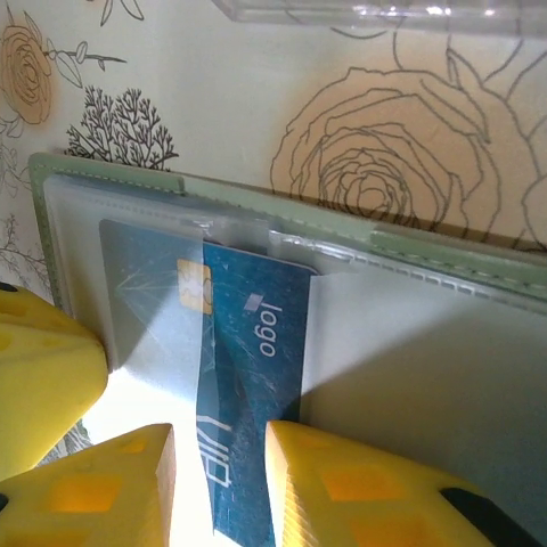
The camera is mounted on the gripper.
Please state the horizontal and vertical adjustment that aligns the gripper's axis with the blue credit card at column 259, row 342.
Right 0.007 m and up 0.022 m.
What's the along-axis gap between the gripper tips and the blue credit card at column 259, row 342?
0.005 m.
